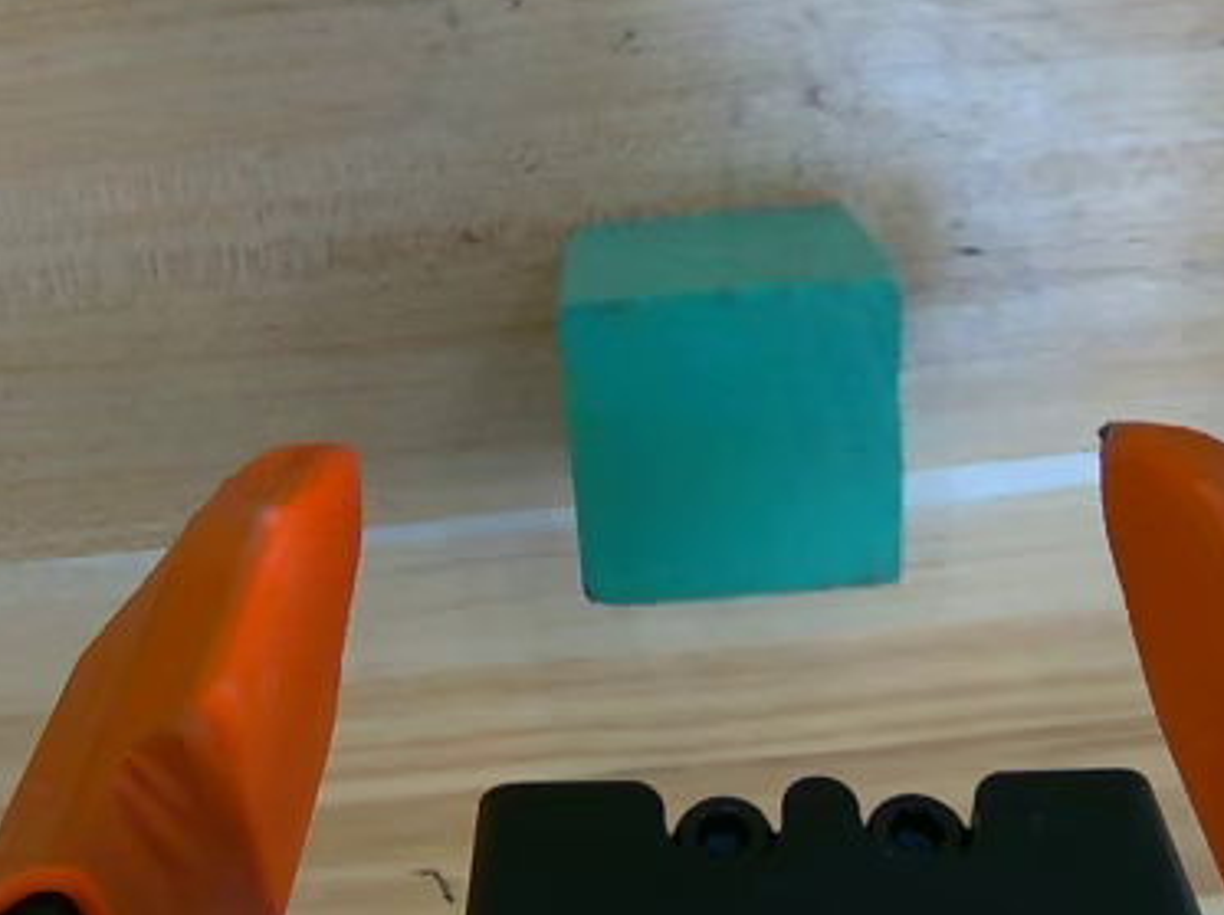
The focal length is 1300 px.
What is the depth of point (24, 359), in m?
0.191
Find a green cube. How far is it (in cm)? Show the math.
Location: (726, 336)
Edge pixels: (569, 417), (896, 391)
Size in pixels = √((896 - 569)² + (417 - 391)²) = 328 px
Actual size ≈ 3.9 cm
Distance = focal length · actual size / size in pixels = 1300 · 3.9 / 328 = 15.5 cm
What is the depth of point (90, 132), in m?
0.179
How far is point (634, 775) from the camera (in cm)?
22.1
